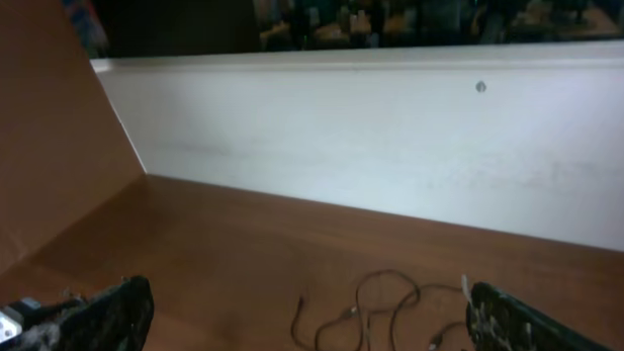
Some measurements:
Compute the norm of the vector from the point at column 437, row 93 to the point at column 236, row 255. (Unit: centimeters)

57.0

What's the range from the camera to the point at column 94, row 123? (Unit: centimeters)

101.0

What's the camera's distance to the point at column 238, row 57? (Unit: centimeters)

80.5

